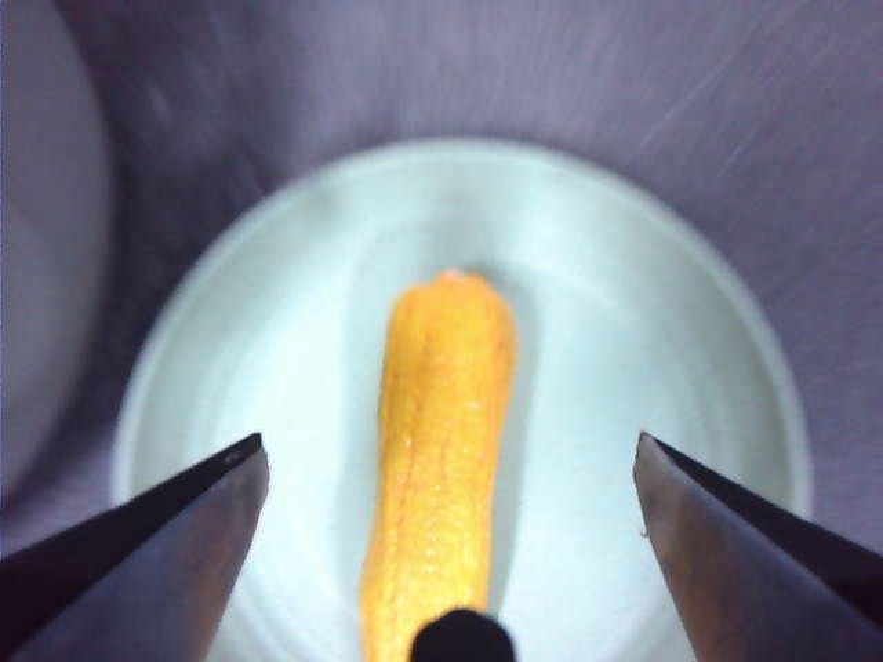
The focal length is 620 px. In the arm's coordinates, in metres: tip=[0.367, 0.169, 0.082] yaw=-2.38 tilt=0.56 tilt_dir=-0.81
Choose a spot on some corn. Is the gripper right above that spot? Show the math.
Corn: pixel (443, 454)
Spot straight below the gripper: (450, 449)
Offset right in the image ≈ -0.002 m
Offset up in the image ≈ -0.001 m
Image right, in the arm's axes = (cos(yaw), sin(yaw)) = (cos(-2.38), sin(-2.38)) = (-0.724, -0.690)
Image up, in the arm's axes = (-sin(yaw), cos(yaw)) = (0.690, -0.724)
Move = offset right × image right + offset up × image up = -0.002 × (-0.724, -0.690) + (-0.001) × (0.690, -0.724) = (0.001, 0.002) m
Goal = tip + move = (0.367, 0.169) + (0.001, 0.002) = (0.368, 0.171) m
Length of the move = √(0.001² + 0.002²) = 0.002 m
Lined up (within 0.02 m)? 0.002 < 0.02, so yes
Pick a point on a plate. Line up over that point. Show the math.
Plate: pixel (649, 276)
Spot straight below the gripper: (450, 449)
Offset right in the image ≈ 0.063 m
Offset up in the image ≈ 0.056 m
Image right, in the arm's axes = (cos(yaw), sin(yaw)) = (cos(-2.38), sin(-2.38)) = (-0.724, -0.690)
Image up, in the arm's axes = (-sin(yaw), cos(yaw)) = (0.690, -0.724)
Move = offset right × image right + offset up × image up = 0.063 × (-0.724, -0.690) + 0.056 × (0.690, -0.724) = (-0.007, -0.084) m
Goal = tip + move = (0.367, 0.169) + (-0.007, -0.084) = (0.360, 0.085) m
Length of the move = √((-0.007)² + (-0.084)²) = 0.084 m
Lined up to begin with (within 0.02 m)? 0.084 ≥ 0.02, so no
